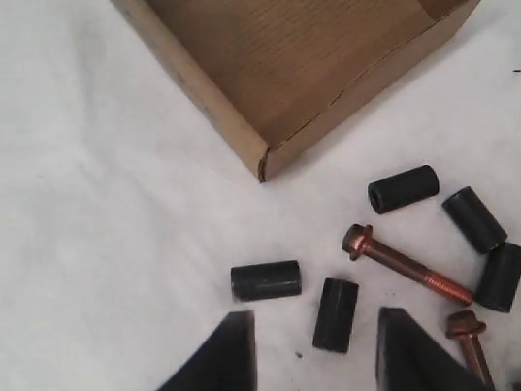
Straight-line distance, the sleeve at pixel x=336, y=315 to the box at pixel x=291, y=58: 6 in.
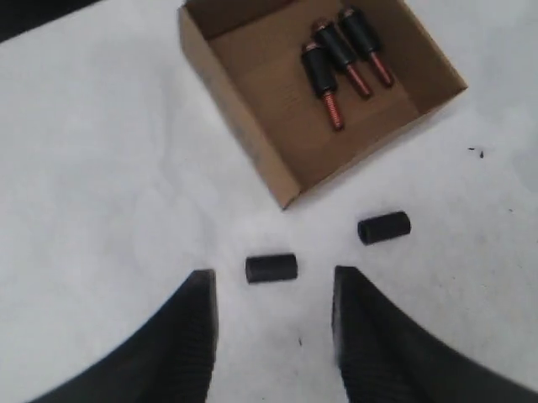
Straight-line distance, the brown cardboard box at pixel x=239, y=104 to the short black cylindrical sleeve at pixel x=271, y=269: 4 in.
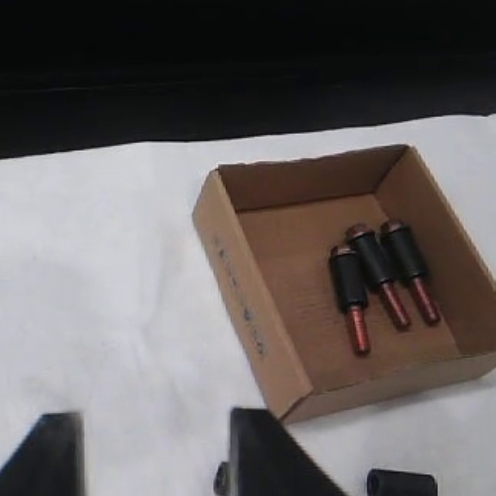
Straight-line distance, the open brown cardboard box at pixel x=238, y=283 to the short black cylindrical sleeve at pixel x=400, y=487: 6 in.
